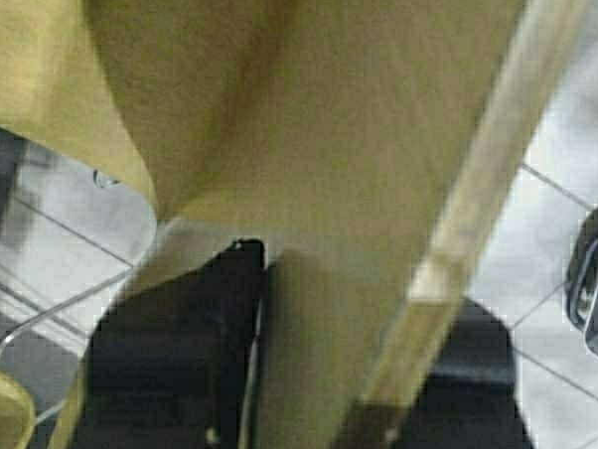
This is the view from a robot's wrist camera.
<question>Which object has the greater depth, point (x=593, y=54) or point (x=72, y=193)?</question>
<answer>Point (x=72, y=193).</answer>
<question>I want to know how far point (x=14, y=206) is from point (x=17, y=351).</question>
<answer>37.1 centimeters.</answer>
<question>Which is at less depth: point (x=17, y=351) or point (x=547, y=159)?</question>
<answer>Point (x=547, y=159).</answer>
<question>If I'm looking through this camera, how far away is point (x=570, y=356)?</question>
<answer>106.3 centimeters.</answer>
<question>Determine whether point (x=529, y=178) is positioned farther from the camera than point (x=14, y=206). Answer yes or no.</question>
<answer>No.</answer>
